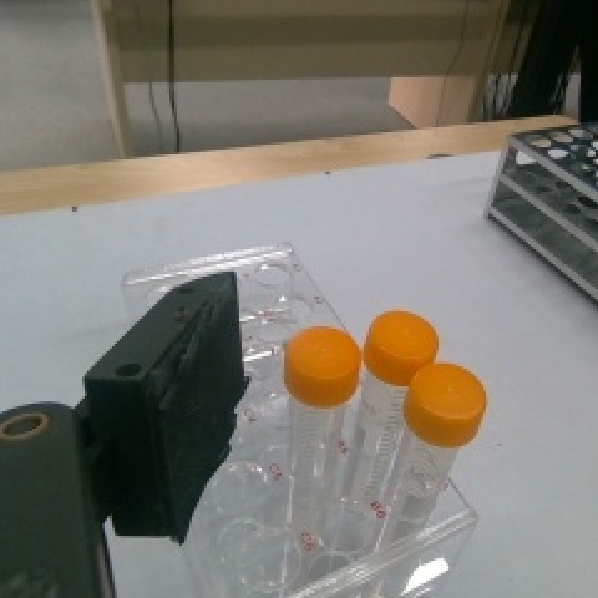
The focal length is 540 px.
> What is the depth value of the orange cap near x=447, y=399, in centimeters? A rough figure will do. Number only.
14
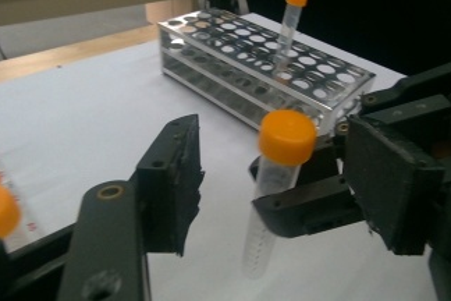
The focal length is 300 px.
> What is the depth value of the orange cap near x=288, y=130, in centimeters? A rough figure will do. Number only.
11
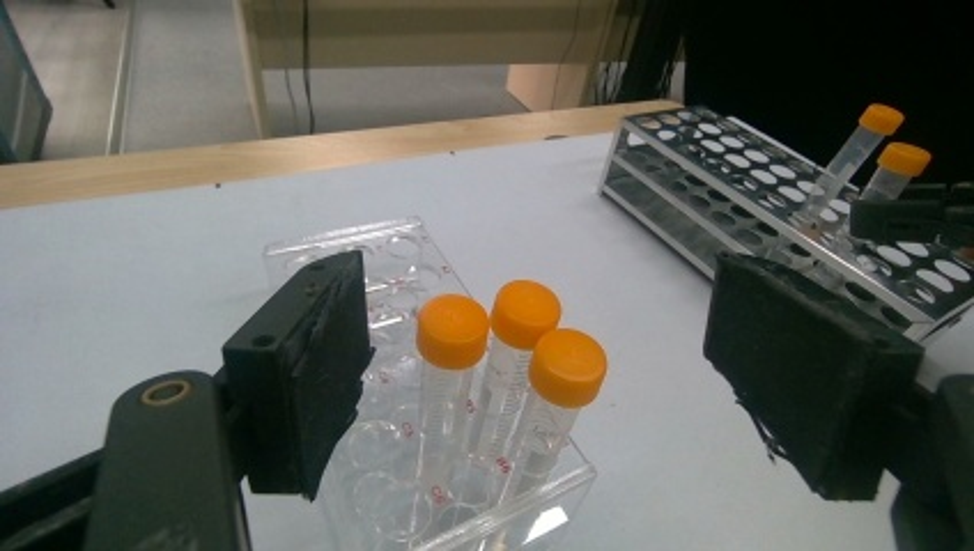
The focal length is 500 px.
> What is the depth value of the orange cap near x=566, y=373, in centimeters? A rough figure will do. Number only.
13
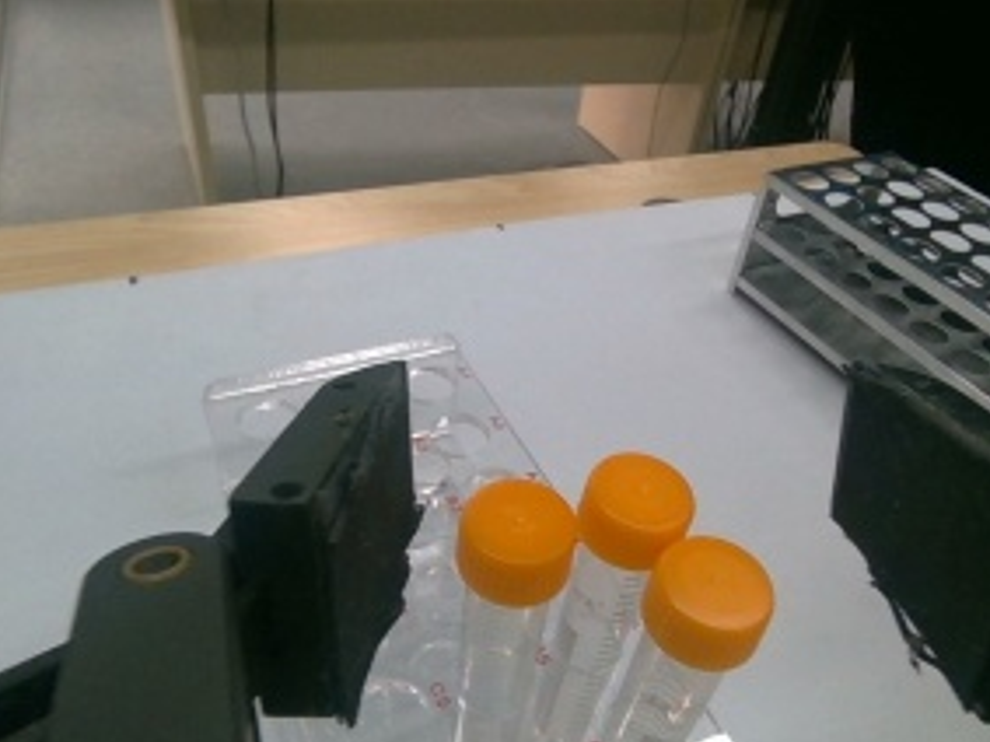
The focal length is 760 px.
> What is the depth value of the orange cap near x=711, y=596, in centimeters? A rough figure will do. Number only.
13
